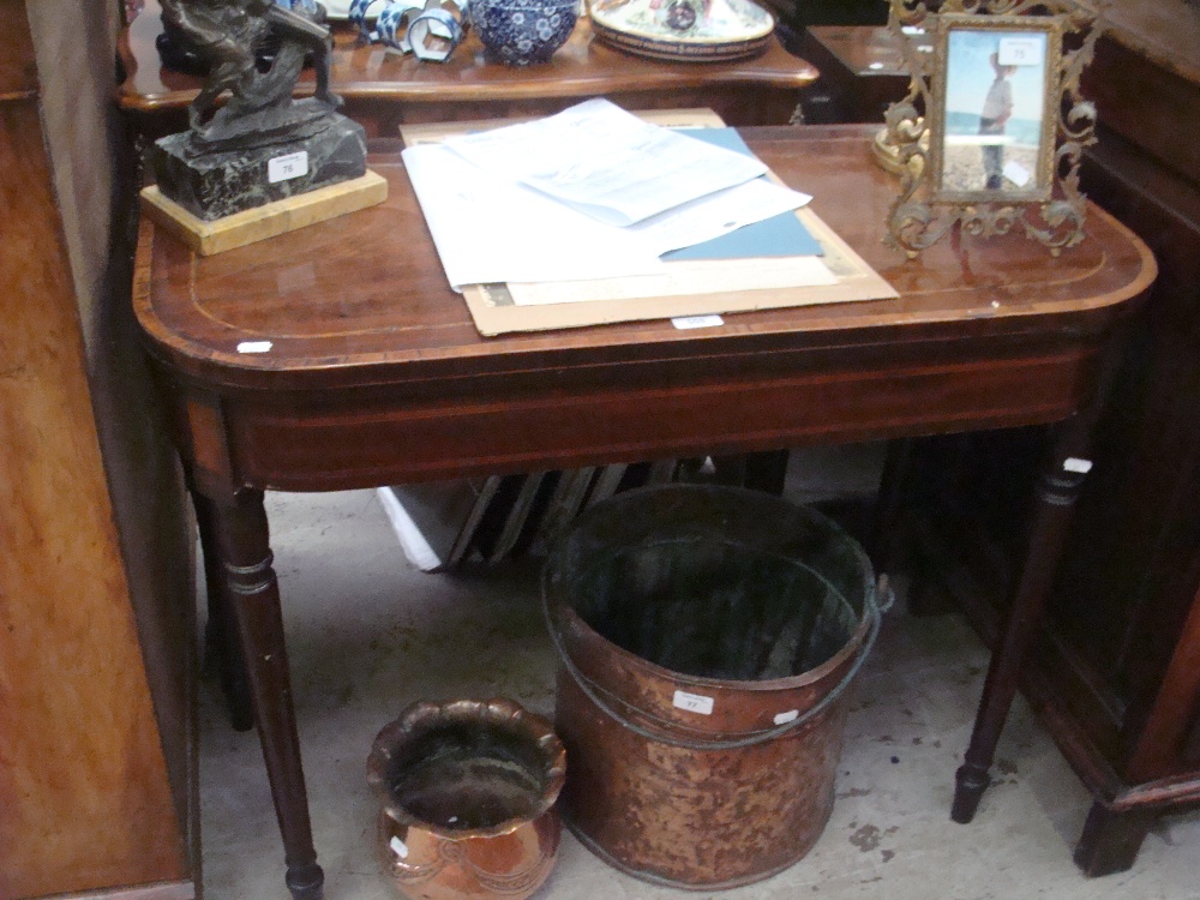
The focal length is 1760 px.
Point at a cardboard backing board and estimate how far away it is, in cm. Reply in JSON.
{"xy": [624, 307], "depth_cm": 154.4}
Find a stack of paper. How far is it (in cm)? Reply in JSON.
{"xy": [587, 197], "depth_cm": 169.6}
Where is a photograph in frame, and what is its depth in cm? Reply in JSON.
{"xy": [995, 112], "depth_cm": 168.1}
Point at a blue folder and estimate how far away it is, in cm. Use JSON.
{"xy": [754, 234], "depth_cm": 167.9}
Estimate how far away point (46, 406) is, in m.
1.51
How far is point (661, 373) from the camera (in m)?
1.55
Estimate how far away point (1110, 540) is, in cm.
193.2
